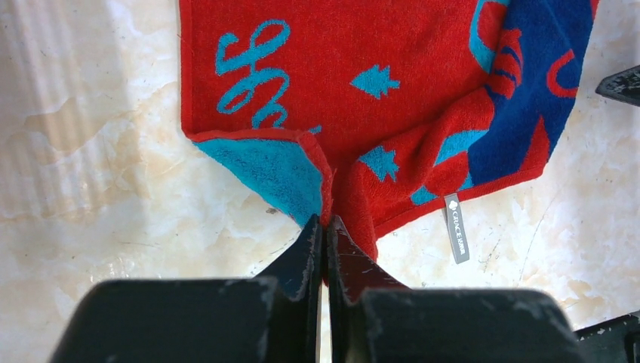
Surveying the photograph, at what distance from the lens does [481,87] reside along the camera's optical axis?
0.26 m

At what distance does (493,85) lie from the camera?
25.4 centimetres

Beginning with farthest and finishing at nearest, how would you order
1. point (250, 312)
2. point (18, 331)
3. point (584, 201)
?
point (584, 201) → point (18, 331) → point (250, 312)

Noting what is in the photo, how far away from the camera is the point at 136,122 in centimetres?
20.8

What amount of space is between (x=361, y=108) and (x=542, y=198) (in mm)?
191

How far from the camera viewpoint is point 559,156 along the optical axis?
11.61 inches

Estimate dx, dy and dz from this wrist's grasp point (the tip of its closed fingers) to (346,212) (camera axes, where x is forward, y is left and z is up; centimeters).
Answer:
(4.6, -1.3, 0.1)

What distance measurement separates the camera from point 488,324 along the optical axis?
31mm

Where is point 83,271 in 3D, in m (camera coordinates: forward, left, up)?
(0.206, 0.155, -0.058)

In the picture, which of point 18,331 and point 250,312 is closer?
point 250,312

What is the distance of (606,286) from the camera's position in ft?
1.05

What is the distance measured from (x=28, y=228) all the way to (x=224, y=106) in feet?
0.46

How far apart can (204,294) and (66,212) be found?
226 mm

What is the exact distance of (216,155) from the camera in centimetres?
20.7

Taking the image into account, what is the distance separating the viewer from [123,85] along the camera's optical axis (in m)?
0.20

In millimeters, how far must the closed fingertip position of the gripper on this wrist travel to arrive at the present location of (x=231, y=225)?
102

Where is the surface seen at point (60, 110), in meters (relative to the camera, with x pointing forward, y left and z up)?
(0.197, 0.162, 0.044)

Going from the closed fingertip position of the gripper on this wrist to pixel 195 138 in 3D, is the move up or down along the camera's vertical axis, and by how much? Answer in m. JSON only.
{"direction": "up", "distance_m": 0.048}

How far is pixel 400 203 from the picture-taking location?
24.6 cm

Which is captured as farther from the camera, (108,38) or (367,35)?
(367,35)

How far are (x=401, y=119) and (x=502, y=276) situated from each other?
169mm

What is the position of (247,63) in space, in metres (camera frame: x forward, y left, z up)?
(0.221, 0.053, 0.080)

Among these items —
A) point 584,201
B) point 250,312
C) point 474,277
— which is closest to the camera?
point 250,312

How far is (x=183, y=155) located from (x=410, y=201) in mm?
167

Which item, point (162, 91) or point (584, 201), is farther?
point (584, 201)

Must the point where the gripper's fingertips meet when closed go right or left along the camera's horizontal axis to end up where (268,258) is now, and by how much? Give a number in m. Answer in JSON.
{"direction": "left", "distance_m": 0.041}

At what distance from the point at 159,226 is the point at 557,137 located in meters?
0.32
